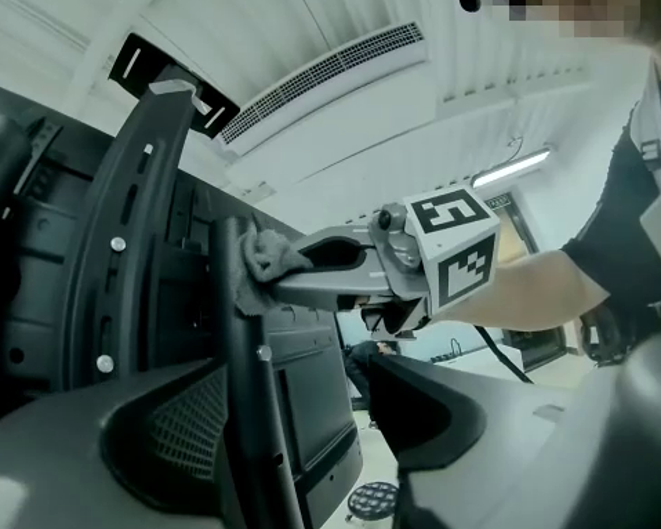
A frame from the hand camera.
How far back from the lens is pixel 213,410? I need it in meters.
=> ~0.067m
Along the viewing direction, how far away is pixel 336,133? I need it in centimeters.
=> ~133.7cm
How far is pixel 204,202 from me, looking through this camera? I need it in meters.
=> ~0.330m
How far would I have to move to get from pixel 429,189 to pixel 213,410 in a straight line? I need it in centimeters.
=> ~353.3cm
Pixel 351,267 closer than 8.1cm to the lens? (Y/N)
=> N
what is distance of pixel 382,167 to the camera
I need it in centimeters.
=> ~229.9cm
